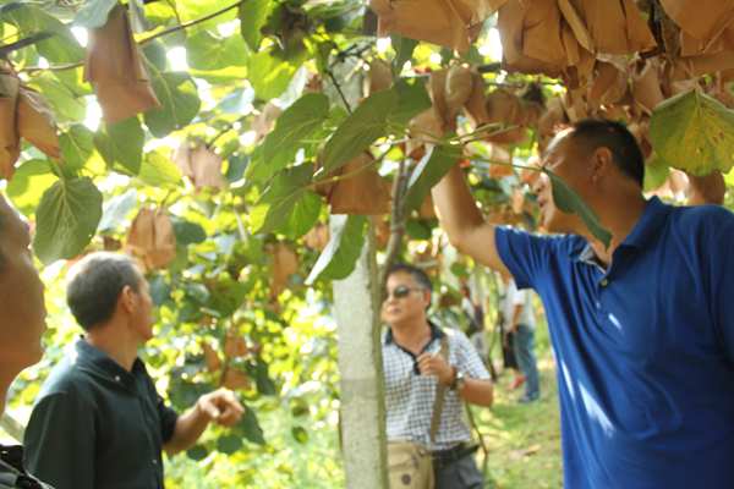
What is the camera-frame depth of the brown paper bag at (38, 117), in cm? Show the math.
Edge pixels: (23, 86), (56, 157)
Real span parallel to the image plane ≈ 9.0 cm
Span in the image = √((56 − 23)² + (157 − 86)²) = 78 px
Focal length ≈ 810 px
Distance from the camera = focal length × real span ÷ span in the image = 810 × 9.0 ÷ 78 = 93.5 cm
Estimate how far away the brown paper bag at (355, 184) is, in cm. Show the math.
Edge pixels: (362, 153), (362, 215)
Real span parallel to the image plane ≈ 10.0 cm
Span in the image = 215 − 153 = 62 px
Distance from the camera = focal length × real span ÷ span in the image = 810 × 10.0 ÷ 62 = 130.6 cm
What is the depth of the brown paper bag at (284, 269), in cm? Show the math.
Edge pixels: (279, 242), (276, 296)
Real span parallel to the image plane ≈ 17.9 cm
Span in the image = √((279 − 276)² + (296 − 242)²) = 54 px
Distance from the camera = focal length × real span ÷ span in the image = 810 × 17.9 ÷ 54 = 268.5 cm
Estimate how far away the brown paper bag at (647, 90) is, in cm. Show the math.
Edge pixels: (641, 69), (650, 113)
Real span parallel to the image plane ≈ 6.8 cm
Span in the image = √((650 − 641)² + (113 − 69)²) = 45 px
Distance from the camera = focal length × real span ÷ span in the image = 810 × 6.8 ÷ 45 = 122.4 cm
